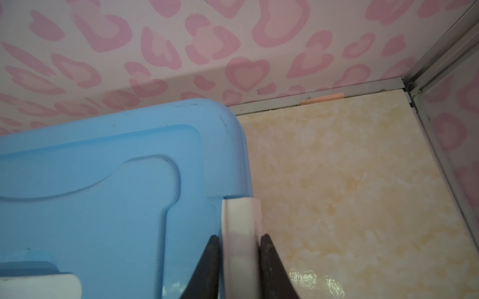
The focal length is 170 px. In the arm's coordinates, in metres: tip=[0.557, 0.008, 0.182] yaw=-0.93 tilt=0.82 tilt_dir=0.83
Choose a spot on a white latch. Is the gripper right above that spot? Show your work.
White latch: pixel (239, 220)
Spot straight below the gripper: (236, 245)
Offset right in the picture ~ 0.002 m
Offset up in the picture ~ 0.013 m
Picture right, in the arm's axes = (cos(yaw), sin(yaw)) = (cos(-0.93), sin(-0.93)) = (0.598, -0.802)
Picture up, in the arm's axes = (-sin(yaw), cos(yaw)) = (0.802, 0.598)
Move = offset right * picture right + offset up * picture up = 0.002 * (0.598, -0.802) + 0.013 * (0.802, 0.598) = (0.012, 0.006) m
New position = tip + move = (0.557, 0.008) + (0.012, 0.006) = (0.569, 0.014) m
Distance to move = sqrt(0.012**2 + 0.006**2) = 0.013 m
Lined up (within 0.02 m)? 0.013 < 0.02, so yes
